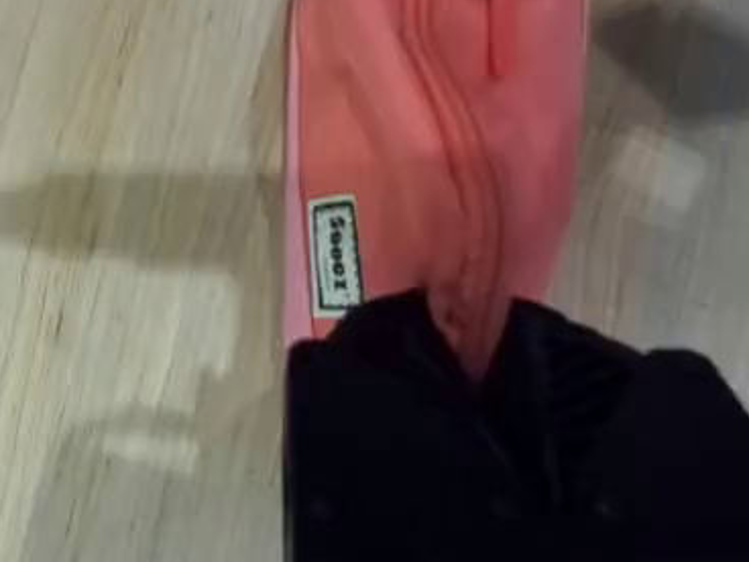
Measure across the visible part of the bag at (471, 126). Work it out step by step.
Real size ≈ 7.8 cm
Edge pixels: (287, 121), (576, 129)
Size in pixels = √((576 − 287)² + (129 − 121)²) = 289 px
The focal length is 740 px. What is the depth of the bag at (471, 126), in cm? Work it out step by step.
Depth = focal length × real size ÷ size in pixels = 740 × 7.8 ÷ 289 = 20.0 cm
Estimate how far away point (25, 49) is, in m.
0.259
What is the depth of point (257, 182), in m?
0.262
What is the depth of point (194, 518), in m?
0.257
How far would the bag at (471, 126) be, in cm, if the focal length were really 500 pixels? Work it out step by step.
Depth = focal length × real size ÷ size in pixels = 500 × 7.8 ÷ 289 = 13.5 cm
